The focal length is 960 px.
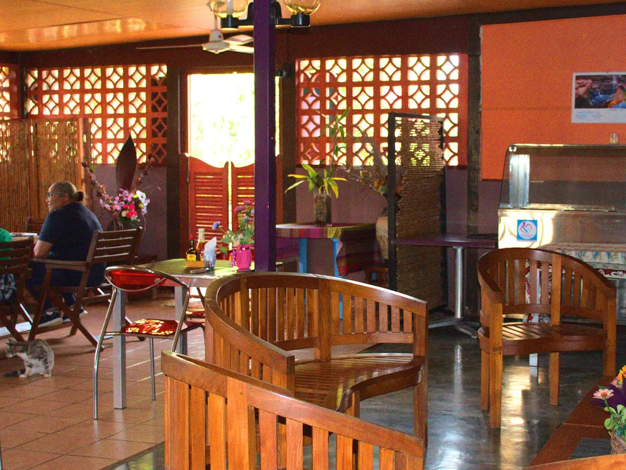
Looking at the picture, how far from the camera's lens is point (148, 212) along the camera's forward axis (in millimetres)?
10197

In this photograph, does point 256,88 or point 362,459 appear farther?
point 256,88

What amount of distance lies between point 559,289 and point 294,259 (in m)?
3.33

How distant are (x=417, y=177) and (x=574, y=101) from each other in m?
1.45

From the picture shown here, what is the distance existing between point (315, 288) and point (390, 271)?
315cm

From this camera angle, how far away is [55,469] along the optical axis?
416 centimetres

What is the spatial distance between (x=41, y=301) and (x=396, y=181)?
270 centimetres

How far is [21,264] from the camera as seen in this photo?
21.1ft

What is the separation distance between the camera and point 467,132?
8.29 m

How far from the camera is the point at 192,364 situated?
7.37 ft

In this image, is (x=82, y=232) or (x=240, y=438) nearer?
(x=240, y=438)

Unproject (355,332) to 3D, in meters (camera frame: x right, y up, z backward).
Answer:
(0.19, -0.42, -4.14)

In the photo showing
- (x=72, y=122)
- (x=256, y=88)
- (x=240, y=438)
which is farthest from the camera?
(x=72, y=122)

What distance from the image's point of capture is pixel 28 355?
5.95 m

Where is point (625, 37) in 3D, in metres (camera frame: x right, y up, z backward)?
(2.49, 1.58, -7.56)

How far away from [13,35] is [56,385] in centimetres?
495

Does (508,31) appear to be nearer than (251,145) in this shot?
Yes

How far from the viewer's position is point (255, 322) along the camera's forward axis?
3.86m

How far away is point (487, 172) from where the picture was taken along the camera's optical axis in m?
8.13

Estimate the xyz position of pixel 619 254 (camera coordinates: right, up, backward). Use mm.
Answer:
(1778, -115, -5469)

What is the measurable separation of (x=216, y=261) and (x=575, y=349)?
2.13 m

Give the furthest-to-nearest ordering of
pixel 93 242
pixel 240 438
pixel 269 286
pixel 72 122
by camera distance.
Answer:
pixel 72 122 > pixel 93 242 > pixel 269 286 > pixel 240 438

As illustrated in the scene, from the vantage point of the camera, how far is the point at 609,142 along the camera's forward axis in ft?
23.2
